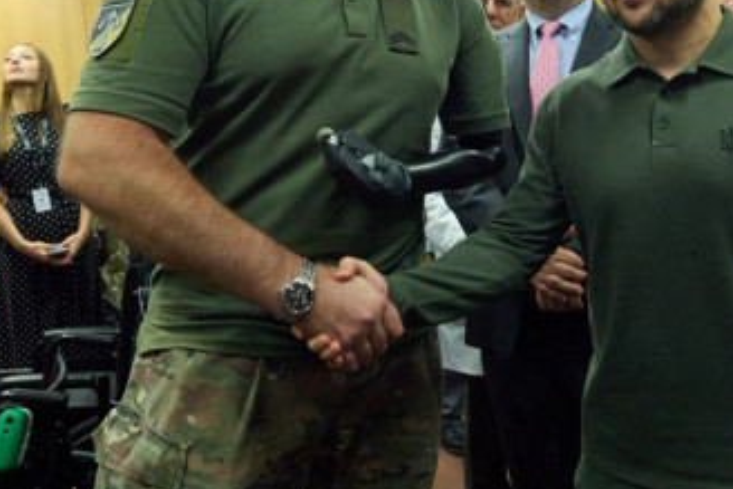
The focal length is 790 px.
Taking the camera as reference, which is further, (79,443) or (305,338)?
(79,443)

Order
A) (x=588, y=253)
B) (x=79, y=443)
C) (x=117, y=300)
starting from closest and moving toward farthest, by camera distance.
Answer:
(x=588, y=253) → (x=79, y=443) → (x=117, y=300)

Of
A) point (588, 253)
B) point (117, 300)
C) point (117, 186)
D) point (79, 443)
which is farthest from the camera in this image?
point (117, 300)

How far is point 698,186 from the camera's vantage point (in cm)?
111

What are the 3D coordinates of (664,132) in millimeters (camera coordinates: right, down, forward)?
(462, -174, 1151)

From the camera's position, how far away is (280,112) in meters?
1.13

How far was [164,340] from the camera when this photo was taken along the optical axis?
1.19 meters

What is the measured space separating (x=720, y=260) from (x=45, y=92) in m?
3.04

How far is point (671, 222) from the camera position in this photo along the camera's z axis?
1141 millimetres

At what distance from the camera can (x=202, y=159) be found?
1.16m

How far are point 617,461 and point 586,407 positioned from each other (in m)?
0.10

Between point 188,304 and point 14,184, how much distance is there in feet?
8.23

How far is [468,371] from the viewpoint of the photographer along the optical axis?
2.45 m

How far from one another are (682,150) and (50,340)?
2061mm

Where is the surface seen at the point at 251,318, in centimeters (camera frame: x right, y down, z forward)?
(-15, 10, 113)

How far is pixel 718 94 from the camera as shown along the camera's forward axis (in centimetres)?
113

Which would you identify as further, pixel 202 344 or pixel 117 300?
pixel 117 300

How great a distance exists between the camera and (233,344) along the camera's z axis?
114 cm

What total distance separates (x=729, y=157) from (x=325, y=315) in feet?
2.06

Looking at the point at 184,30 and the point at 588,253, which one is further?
the point at 588,253

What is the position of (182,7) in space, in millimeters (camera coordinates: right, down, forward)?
(-237, -316, 1054)

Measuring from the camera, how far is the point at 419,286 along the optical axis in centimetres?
120

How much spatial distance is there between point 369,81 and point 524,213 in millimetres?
400
